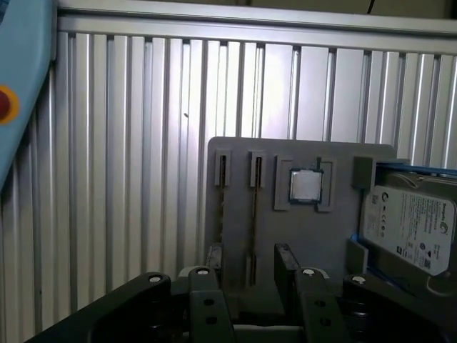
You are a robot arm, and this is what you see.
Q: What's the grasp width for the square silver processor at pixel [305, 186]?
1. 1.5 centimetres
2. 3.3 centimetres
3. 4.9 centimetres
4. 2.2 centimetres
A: 2.
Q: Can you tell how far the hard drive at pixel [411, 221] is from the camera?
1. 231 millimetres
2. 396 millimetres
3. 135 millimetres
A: 1.
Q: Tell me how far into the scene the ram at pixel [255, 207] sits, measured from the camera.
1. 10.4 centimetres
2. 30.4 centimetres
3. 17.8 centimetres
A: 2.
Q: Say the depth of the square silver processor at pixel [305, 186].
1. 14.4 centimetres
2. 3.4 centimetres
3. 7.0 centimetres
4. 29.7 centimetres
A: 4.
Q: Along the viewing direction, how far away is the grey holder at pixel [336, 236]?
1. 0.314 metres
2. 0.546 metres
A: 1.
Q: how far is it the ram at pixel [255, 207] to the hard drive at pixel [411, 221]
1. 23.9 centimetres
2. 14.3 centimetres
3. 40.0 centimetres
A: 2.
